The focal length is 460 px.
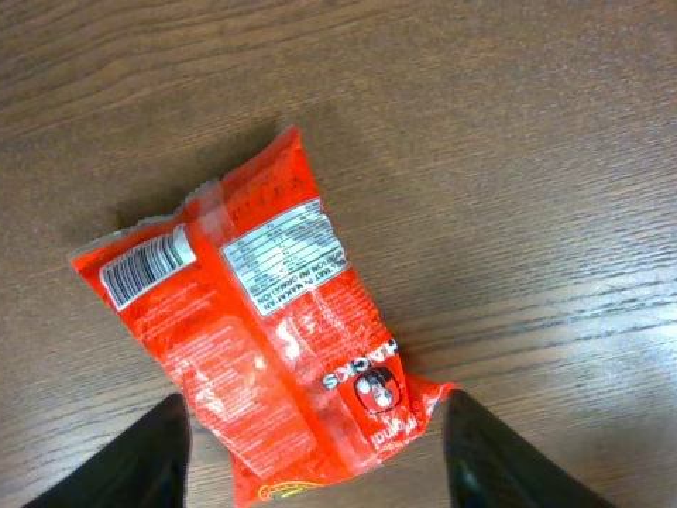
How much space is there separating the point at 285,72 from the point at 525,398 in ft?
0.61

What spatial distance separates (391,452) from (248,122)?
14.8 cm

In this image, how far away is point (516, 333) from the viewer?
0.702ft

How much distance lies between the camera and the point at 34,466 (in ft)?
0.76

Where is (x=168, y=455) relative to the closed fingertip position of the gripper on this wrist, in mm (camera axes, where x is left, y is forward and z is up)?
(26, -14, -2)

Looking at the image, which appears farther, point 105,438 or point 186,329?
point 105,438

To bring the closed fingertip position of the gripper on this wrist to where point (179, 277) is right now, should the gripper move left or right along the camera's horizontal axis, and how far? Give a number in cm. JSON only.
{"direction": "left", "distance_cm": 5.6}

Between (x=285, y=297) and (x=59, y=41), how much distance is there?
0.15 m

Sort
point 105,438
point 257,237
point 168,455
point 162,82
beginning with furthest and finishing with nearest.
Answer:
point 105,438 → point 162,82 → point 257,237 → point 168,455

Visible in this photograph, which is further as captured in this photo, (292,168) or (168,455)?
(292,168)

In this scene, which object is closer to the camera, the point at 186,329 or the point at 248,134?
the point at 186,329

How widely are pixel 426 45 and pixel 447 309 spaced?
0.375 feet

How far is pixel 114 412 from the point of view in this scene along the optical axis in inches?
8.88

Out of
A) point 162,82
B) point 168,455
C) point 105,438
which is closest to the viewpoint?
point 168,455

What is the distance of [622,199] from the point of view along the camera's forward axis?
201mm

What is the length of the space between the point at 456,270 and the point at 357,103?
0.09 m

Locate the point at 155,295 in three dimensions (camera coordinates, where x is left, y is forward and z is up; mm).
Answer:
(71, 176, -16)

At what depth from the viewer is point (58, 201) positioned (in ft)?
0.67

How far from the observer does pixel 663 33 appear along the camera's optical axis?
0.617ft

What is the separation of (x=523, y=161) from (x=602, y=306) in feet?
0.25

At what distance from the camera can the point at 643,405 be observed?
0.724 ft

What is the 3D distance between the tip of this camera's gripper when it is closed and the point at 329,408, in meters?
0.09

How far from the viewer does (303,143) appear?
7.80 inches

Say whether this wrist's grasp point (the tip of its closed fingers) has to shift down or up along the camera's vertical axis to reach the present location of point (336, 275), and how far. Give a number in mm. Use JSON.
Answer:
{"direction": "up", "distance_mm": 26}

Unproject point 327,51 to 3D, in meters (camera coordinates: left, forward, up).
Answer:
(0.005, 0.191, 0.084)

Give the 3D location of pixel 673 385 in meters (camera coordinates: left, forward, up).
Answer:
(-0.157, 0.219, -0.062)

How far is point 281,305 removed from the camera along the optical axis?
0.562 feet
